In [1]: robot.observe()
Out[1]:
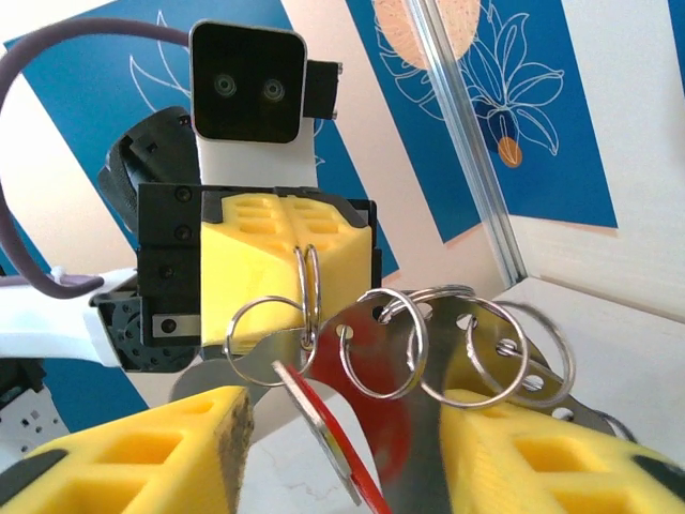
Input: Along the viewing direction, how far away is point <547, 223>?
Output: approximately 765 mm
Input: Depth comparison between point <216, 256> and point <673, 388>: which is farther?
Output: point <673, 388>
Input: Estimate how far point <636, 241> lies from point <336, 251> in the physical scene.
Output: approximately 662 mm
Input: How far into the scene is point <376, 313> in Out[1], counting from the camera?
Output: approximately 92 mm
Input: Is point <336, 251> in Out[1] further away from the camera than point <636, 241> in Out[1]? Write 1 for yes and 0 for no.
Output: 0
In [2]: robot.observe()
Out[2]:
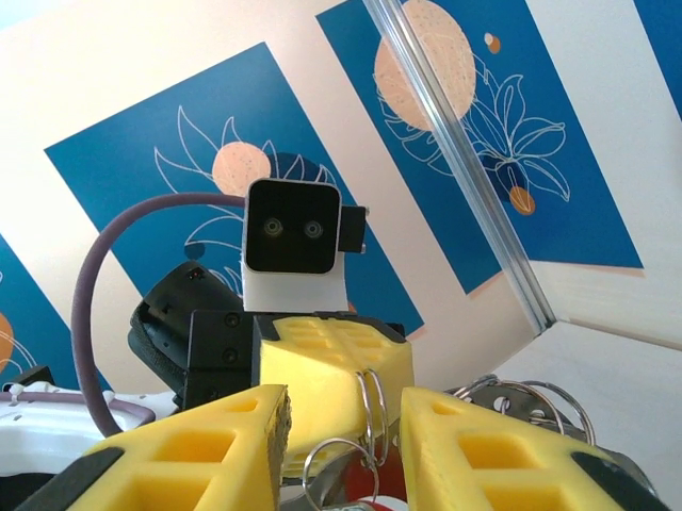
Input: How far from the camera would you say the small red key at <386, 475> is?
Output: approximately 138 mm
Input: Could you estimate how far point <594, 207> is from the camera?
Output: approximately 632 mm
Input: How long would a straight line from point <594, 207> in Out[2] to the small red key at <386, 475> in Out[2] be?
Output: approximately 636 mm
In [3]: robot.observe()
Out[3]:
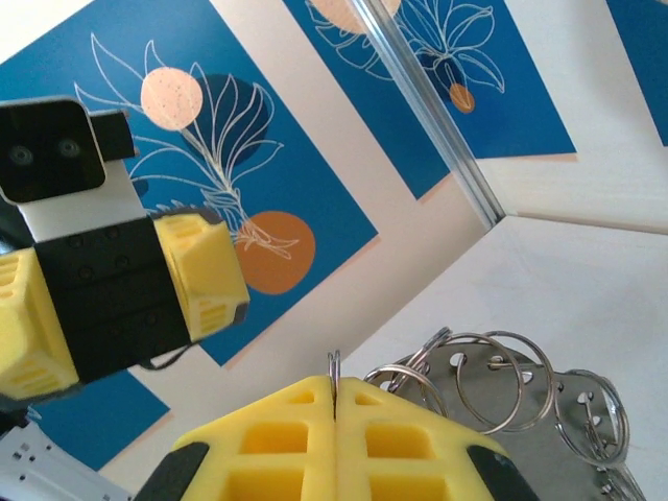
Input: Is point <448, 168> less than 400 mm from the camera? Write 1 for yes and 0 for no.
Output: 0
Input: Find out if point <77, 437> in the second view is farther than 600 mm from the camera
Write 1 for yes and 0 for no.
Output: 0
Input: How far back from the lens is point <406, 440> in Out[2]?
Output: approximately 87 mm
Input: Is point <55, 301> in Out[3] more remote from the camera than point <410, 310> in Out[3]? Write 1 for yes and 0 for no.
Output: 0
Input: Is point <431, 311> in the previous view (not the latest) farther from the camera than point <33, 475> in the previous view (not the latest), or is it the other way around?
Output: point <431, 311> in the previous view (not the latest)
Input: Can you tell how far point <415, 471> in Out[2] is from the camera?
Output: approximately 78 mm
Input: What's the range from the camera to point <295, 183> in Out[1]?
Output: approximately 181 mm
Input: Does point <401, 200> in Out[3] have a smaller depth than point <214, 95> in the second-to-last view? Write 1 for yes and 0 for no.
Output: 0
